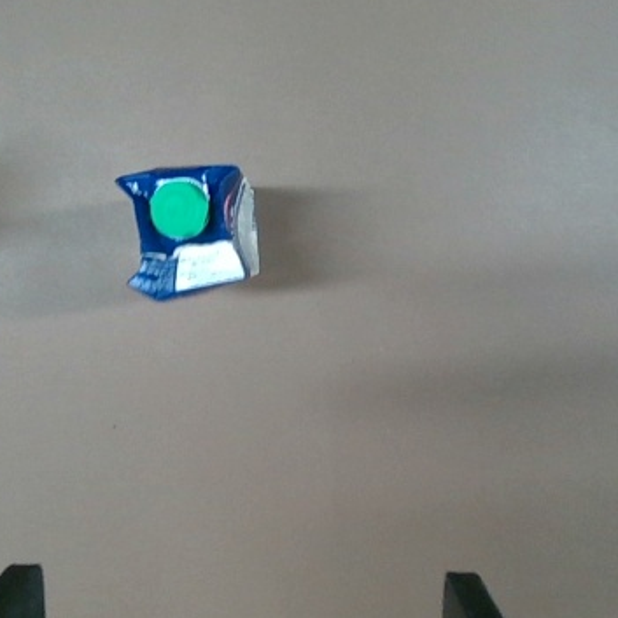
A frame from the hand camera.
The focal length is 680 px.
Q: what side of the milk is the gripper on, horizontally speaking, in this image?
A: Right.
Q: Would the gripper's fingertips be short of the milk after a 3 in push forward?
A: Yes.
